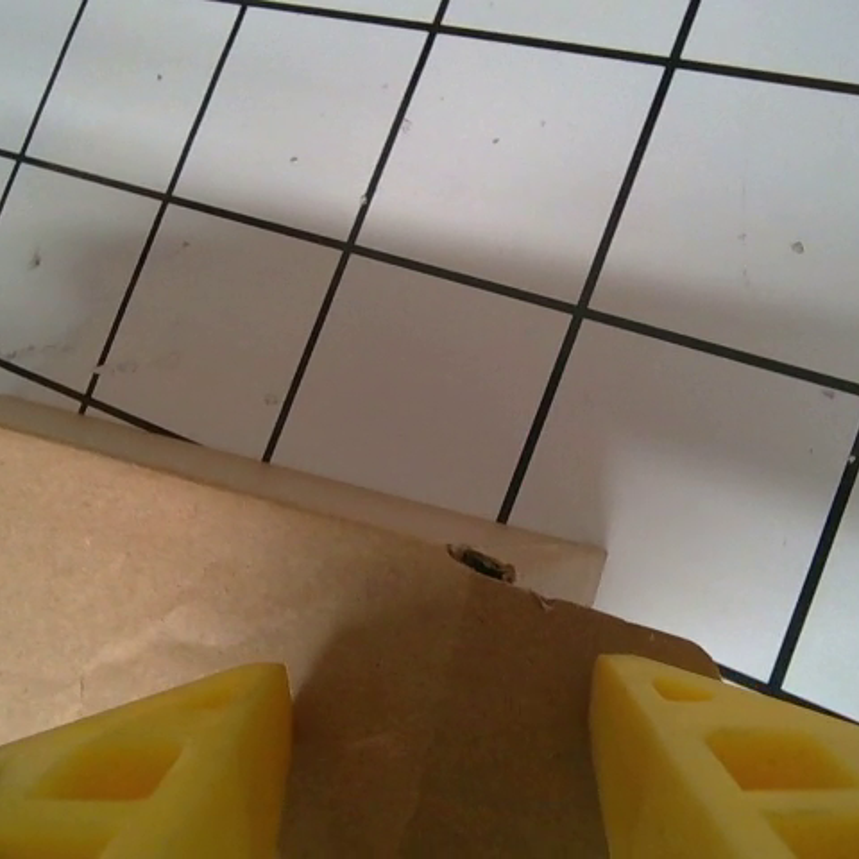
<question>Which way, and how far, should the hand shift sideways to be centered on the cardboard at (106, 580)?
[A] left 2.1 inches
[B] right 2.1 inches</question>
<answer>[A] left 2.1 inches</answer>
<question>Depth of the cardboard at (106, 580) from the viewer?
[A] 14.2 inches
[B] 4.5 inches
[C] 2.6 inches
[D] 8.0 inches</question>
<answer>[B] 4.5 inches</answer>
